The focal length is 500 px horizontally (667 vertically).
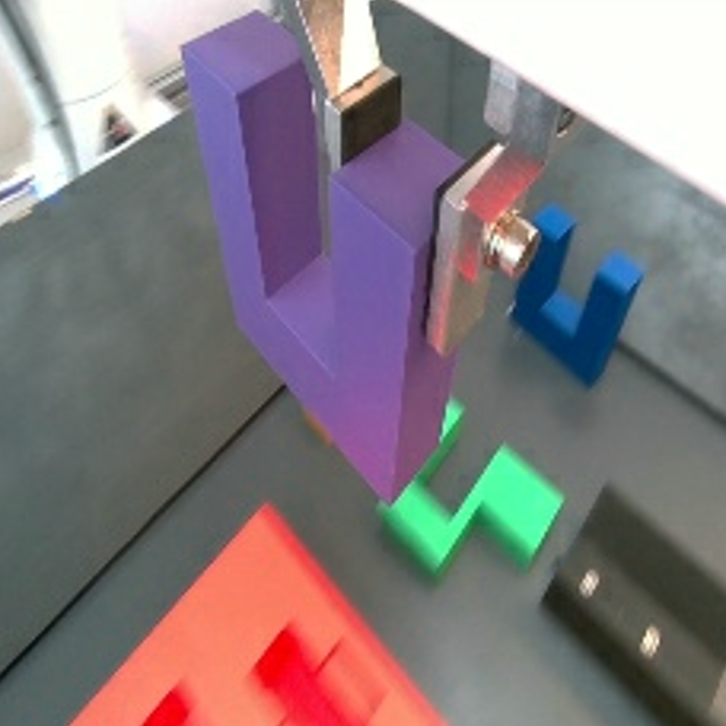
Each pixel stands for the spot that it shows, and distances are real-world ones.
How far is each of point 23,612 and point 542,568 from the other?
0.41 metres

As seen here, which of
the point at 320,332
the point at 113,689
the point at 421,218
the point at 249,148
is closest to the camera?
the point at 421,218

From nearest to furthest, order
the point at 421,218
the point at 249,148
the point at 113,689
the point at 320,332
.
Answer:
the point at 421,218 → the point at 249,148 → the point at 320,332 → the point at 113,689

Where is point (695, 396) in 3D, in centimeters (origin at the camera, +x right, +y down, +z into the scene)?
(32.4, 2.4, 47.5)

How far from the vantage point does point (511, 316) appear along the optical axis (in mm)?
535

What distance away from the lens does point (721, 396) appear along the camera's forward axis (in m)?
0.46

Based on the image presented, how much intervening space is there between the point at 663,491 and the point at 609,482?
47mm

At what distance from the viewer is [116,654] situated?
14.88 inches

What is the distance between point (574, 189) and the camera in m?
0.54

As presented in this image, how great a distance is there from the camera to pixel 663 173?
0.48 meters

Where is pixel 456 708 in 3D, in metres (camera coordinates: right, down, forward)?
(0.068, 0.187, 0.353)

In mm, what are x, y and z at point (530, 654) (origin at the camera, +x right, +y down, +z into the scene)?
(126, 165, 369)

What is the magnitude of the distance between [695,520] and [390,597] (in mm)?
268

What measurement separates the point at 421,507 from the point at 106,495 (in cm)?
25.7

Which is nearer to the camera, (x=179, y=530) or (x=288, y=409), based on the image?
(x=179, y=530)

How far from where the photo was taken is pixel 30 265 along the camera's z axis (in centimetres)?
38.0

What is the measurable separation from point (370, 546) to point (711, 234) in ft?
1.27

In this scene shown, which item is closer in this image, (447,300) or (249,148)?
(447,300)

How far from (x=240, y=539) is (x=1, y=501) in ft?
0.59

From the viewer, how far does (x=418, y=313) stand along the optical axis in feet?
0.47

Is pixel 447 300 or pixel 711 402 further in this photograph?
pixel 711 402

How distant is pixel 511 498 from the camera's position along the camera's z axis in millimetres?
401

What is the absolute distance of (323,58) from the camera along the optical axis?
13.1cm
